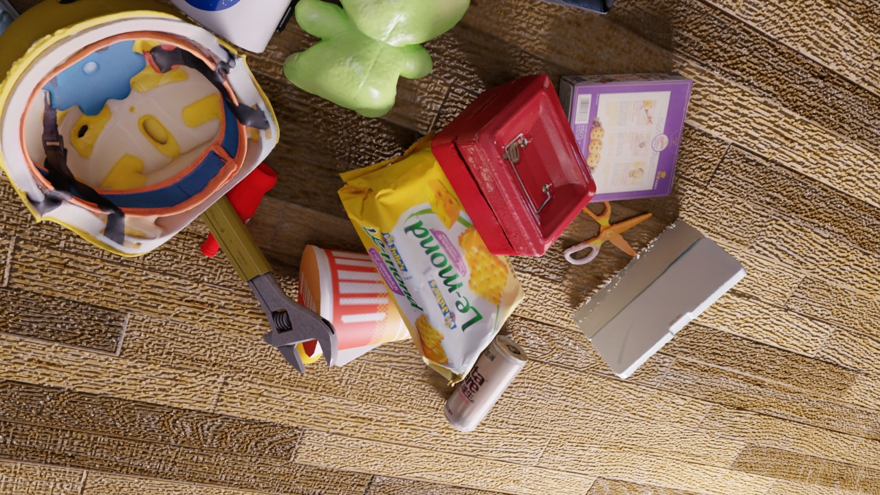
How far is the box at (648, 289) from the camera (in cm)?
79.7
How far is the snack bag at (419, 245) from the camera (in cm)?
67.8
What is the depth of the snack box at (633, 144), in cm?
73.9
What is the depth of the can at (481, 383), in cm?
86.1
